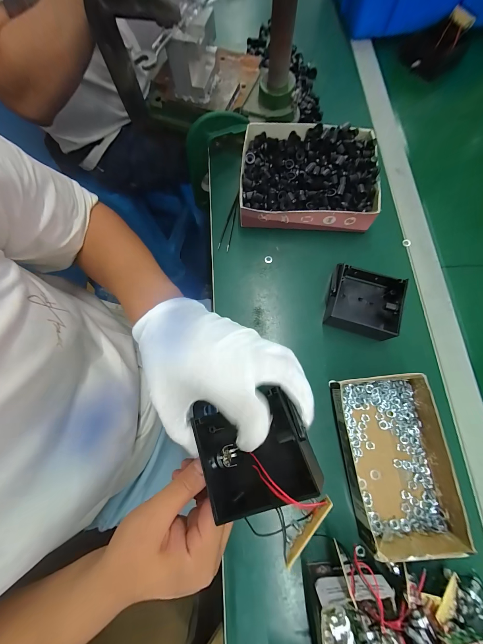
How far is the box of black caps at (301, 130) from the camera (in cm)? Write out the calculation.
Edges: (239, 177), (379, 177)
Physical size ≈ 21.8 cm
Size in pixels = 379 − 239 = 140 px
Focal length ≈ 240 px
Depth = focal length × physical size / size in pixels = 240 × 21.8 / 140 = 37.4 cm
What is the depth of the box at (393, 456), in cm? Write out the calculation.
Edges: (375, 376), (421, 561)
Physical size ≈ 21.8 cm
Size in pixels = √((421 − 375)² + (561 − 376)²) = 191 px
Depth = focal length × physical size / size in pixels = 240 × 21.8 / 191 = 27.4 cm
